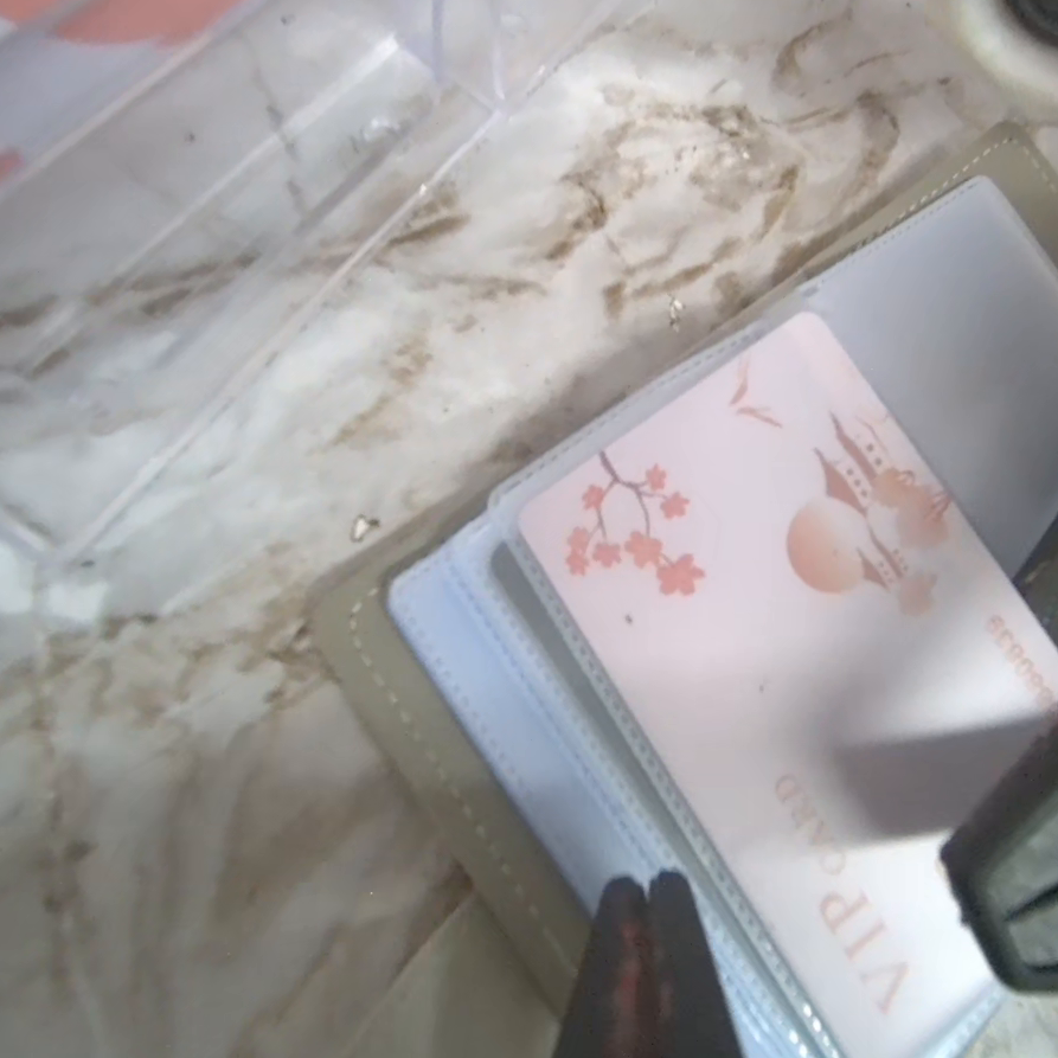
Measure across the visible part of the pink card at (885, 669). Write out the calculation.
True size ≈ 5.3 cm
Opposite edges: (686, 800), (1011, 587)
Size in pixels = √((1011 − 686)² + (800 − 587)²) = 389 px
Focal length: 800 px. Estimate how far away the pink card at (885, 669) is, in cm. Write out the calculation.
Distance from the camera = focal length × true size ÷ size in pixels = 800 × 5.3 ÷ 389 = 10.9 cm
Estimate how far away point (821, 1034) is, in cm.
10.1
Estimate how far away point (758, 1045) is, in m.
0.102
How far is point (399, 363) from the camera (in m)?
0.125
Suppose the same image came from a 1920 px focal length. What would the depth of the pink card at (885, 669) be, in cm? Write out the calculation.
Distance from the camera = focal length × true size ÷ size in pixels = 1920 × 5.3 ÷ 389 = 26.2 cm
